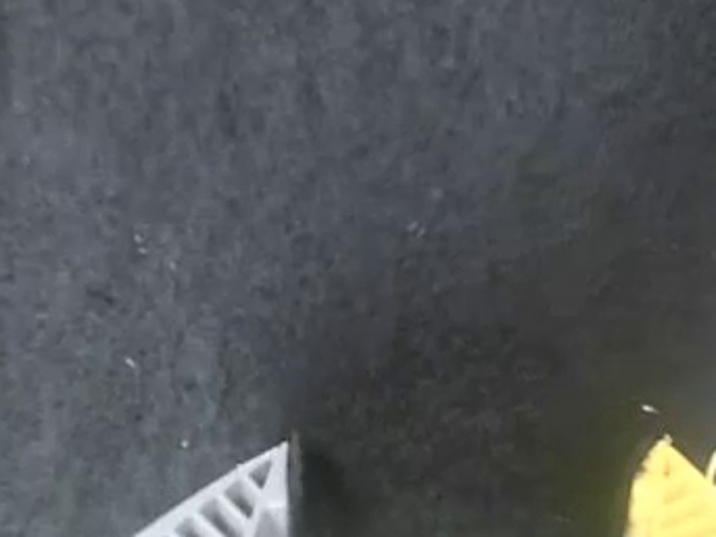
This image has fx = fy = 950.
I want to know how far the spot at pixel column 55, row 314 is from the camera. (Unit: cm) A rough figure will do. Roughly 12 centimeters from the viewpoint.
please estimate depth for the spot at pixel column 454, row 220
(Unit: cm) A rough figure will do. The depth is 12 centimeters.
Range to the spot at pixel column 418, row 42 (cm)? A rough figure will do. 11 centimeters.
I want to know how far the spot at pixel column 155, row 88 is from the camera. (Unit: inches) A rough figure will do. I'd say 4 inches.
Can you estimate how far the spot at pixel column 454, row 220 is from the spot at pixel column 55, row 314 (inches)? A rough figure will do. They're about 2 inches apart.
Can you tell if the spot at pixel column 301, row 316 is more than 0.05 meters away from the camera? Yes.
